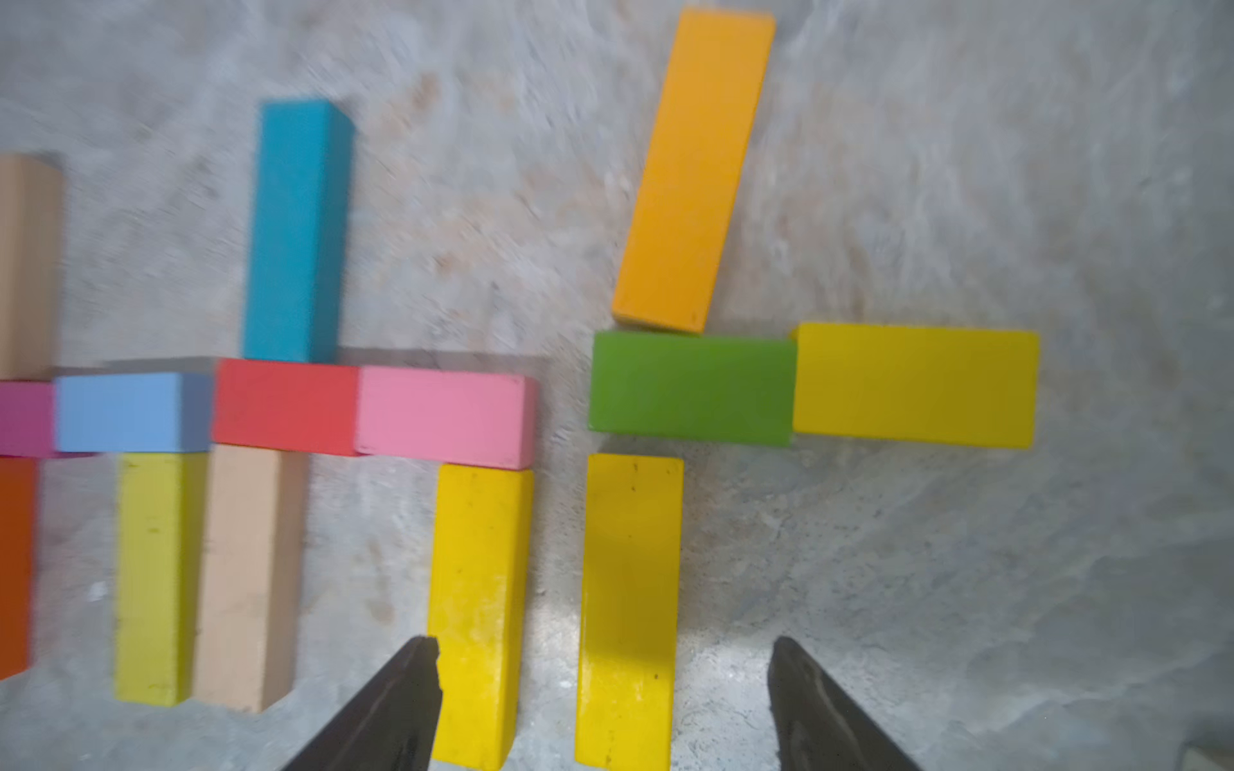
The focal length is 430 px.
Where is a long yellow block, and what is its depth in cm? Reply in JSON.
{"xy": [914, 383], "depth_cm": 12.0}
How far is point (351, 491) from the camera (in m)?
0.166
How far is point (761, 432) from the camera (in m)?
0.127
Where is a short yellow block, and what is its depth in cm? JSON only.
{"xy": [160, 477], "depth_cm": 16.6}
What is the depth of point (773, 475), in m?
0.140
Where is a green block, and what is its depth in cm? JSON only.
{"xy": [709, 389], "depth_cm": 13.0}
